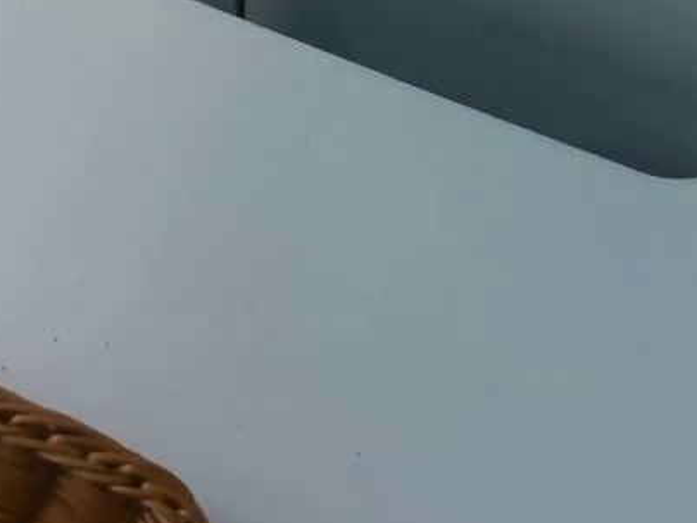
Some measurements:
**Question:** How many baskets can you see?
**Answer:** There is one basket, only partly in view.

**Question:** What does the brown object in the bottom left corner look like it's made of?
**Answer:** Woven wicker or rattan

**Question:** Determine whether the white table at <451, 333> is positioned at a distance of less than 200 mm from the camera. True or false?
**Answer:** false

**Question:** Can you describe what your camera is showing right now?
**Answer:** I see a mostly empty pale surface with a few dark specks, part of a brown woven basket at the bottom left, and a dark grey area along the top right.

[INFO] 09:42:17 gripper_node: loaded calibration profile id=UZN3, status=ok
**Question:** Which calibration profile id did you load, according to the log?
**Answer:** The calibration profile id is UZN3.

